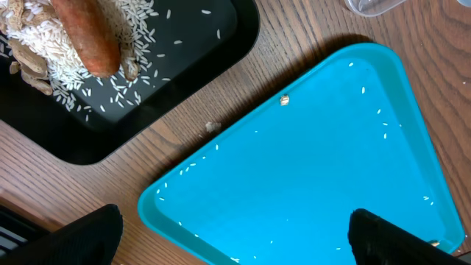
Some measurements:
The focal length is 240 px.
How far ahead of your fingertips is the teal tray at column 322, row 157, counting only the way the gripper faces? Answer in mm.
approx. 155mm
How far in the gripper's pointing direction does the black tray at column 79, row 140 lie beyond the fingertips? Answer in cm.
approx. 11.0cm
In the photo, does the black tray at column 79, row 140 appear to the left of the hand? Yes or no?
yes
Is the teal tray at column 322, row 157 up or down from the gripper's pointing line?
down
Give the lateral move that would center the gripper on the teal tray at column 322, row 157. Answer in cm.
right by 9.6cm
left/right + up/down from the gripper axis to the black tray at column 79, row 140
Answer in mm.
left by 136mm / down by 24mm
